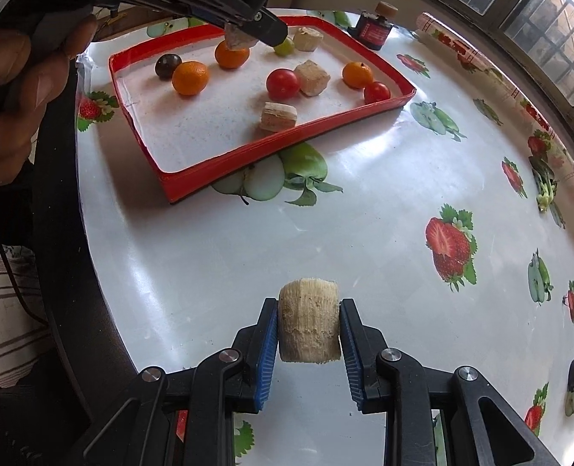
How far away from the viewer does pixel (326, 446) sit?
A) 2 in
B) 1 in
C) 5 in
C) 5 in
I'd like the distance from the camera to pixel (130, 278).
A) 17 in
B) 8 in
C) 12 in
D) 5 in
D) 5 in
Say the depth of pixel (99, 137).
A) 2 in
B) 7 in
C) 12 in
D) 3 in
B) 7 in
What's the depth of pixel (301, 422) in this frame?
A) 5 in
B) 8 in
C) 19 in
D) 12 in
A) 5 in
